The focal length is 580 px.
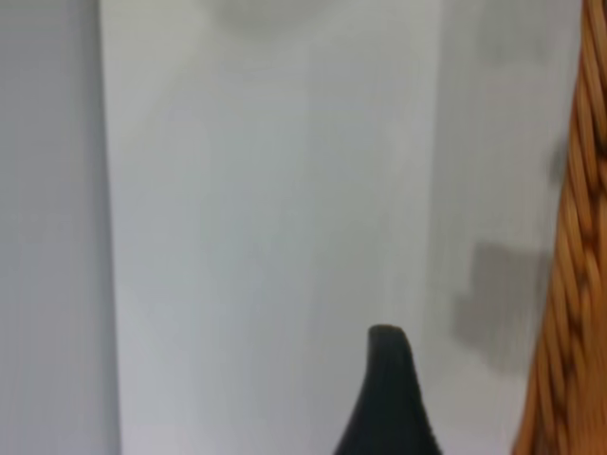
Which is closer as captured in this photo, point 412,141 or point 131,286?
point 412,141

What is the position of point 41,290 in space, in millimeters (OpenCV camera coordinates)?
(-180, 38, 393)

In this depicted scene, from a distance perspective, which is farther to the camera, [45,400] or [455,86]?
[45,400]

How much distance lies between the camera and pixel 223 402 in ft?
1.13

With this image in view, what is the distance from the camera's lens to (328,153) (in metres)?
0.29

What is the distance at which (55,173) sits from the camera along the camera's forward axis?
1.280 ft

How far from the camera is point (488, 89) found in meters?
0.25

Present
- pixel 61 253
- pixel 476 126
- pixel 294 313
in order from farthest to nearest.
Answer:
pixel 61 253, pixel 294 313, pixel 476 126

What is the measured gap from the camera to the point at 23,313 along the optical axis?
1.268 feet

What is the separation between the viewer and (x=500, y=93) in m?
0.25

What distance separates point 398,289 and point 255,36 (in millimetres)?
152

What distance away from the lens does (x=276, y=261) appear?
0.32m

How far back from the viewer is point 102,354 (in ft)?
1.35

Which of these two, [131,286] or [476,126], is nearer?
[476,126]

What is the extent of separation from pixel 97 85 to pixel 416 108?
0.743 ft

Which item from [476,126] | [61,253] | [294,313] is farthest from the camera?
[61,253]

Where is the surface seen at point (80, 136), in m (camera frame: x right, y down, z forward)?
(-0.155, -0.066, 0.396)

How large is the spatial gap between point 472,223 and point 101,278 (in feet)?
0.86

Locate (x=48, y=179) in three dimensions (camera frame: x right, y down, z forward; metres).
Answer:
(-0.173, -0.036, 0.388)

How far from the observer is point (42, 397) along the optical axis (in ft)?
1.32

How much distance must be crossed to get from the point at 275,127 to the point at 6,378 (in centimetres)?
24.8

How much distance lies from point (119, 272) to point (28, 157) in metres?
0.09

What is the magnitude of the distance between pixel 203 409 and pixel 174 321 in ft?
0.18
